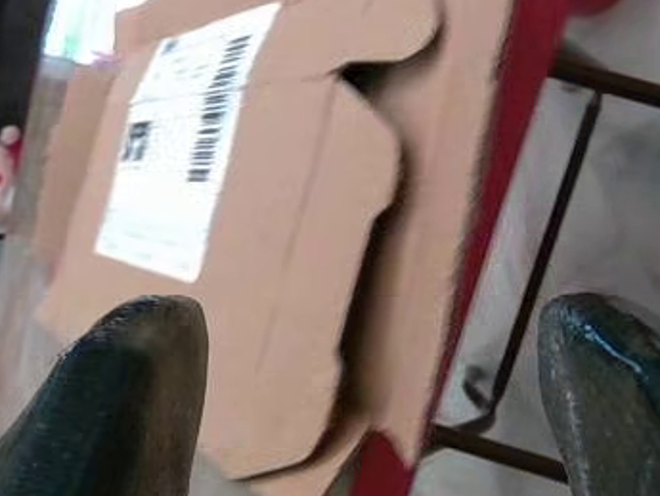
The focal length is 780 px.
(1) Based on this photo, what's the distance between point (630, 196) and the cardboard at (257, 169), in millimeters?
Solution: Around 809 mm.
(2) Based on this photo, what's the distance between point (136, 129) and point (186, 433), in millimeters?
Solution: Around 194 mm.
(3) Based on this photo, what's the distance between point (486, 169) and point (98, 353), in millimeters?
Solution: Around 98 mm.
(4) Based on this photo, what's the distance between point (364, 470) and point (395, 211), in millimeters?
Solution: Around 56 mm.
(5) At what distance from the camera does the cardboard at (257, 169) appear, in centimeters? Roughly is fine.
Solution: Around 20 cm.
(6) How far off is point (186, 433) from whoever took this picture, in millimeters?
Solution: Around 90 mm.
